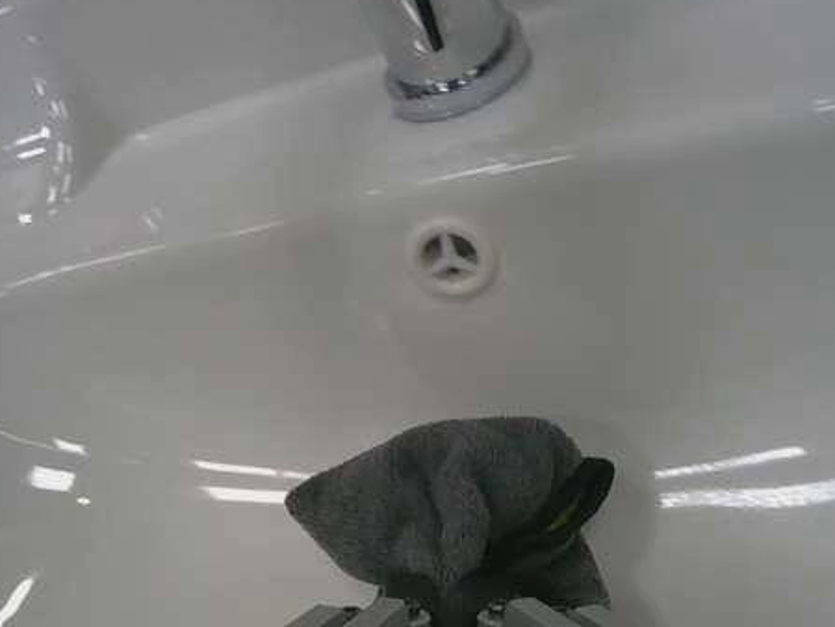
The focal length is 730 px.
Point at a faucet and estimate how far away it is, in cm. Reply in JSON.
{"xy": [451, 43], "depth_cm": 22.3}
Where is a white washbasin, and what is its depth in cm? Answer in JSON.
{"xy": [737, 188], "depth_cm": 18.9}
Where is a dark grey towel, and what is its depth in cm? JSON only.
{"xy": [474, 498], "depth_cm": 19.7}
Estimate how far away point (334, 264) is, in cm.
24.5
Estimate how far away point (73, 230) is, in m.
0.306
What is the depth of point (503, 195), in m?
0.213
